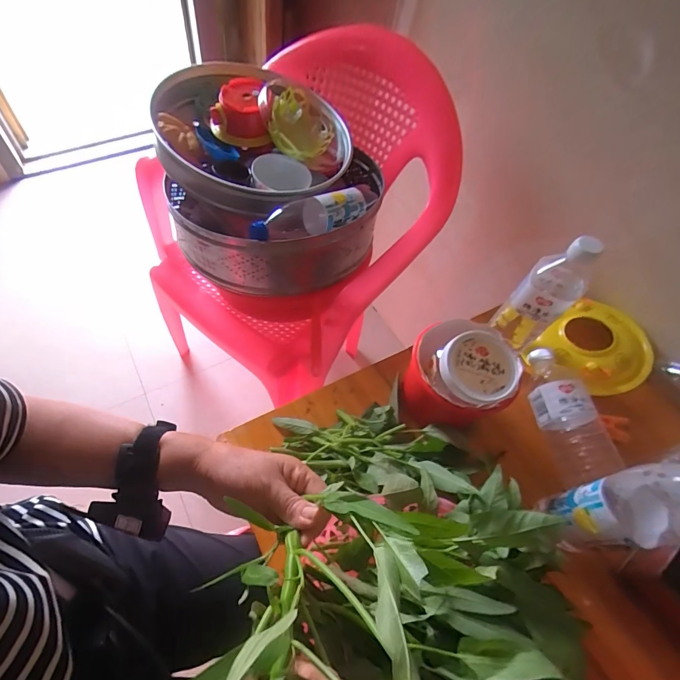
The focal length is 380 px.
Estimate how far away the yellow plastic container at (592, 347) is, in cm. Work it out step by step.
Endpoints: (557, 318), (644, 382)
Actual span ≈ 16.2 cm
Span in pixels = √((644 - 557)² + (382 - 318)²) = 108 px
Depth = focal length × actual span / span in pixels = 380 × 16.2 / 108 = 57.0 cm
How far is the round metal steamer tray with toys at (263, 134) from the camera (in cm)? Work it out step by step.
Endpoints: (155, 146), (353, 146)
Actual span ≈ 34.6 cm
Span in pixels = 353 - 155 = 198 px
Depth = focal length × actual span / span in pixels = 380 × 34.6 / 198 = 66.4 cm
